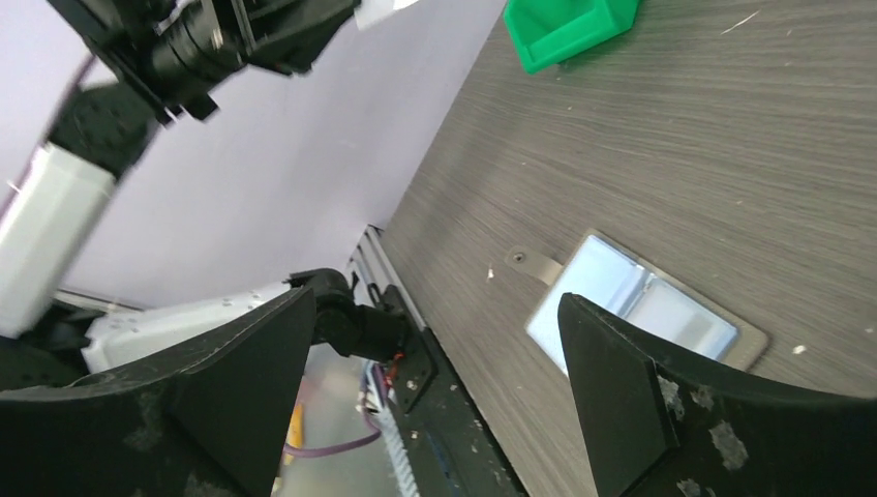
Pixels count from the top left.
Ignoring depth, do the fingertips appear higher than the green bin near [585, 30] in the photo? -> no
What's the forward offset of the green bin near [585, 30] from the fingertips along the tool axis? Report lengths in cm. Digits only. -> 34.0
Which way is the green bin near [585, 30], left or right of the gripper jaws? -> right
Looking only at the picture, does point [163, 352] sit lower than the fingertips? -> yes
